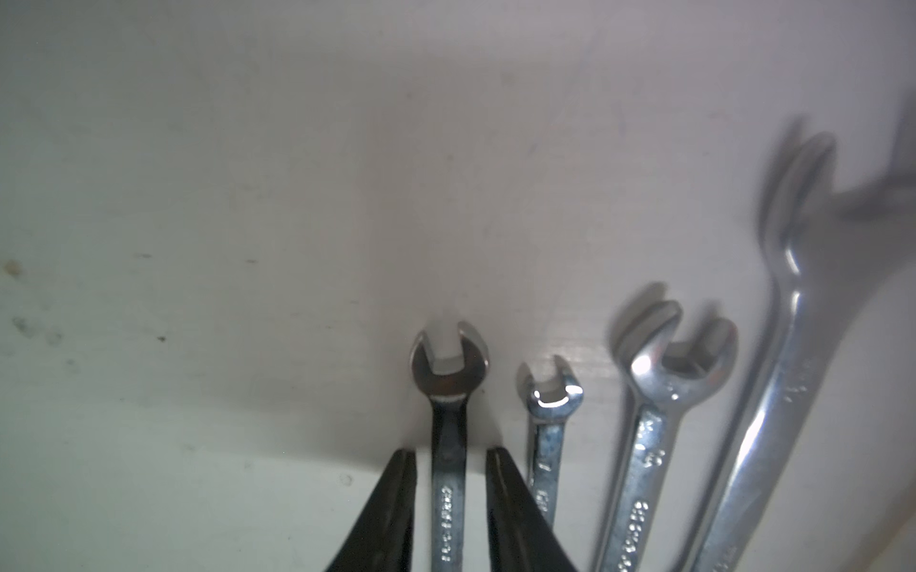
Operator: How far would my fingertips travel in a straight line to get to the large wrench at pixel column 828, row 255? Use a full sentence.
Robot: Right now, the large wrench at pixel column 828, row 255 is 10.5cm from the gripper tips.
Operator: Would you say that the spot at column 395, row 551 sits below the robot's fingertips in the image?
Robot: Yes.
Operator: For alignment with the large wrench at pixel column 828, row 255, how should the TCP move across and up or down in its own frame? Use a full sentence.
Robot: Aligning the claw with the large wrench at pixel column 828, row 255 in the end effector's frame takes 8.5cm to the right and 6.0cm up.
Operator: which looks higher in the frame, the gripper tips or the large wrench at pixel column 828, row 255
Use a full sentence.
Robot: In the frame, the large wrench at pixel column 828, row 255 appears higher than the gripper tips.
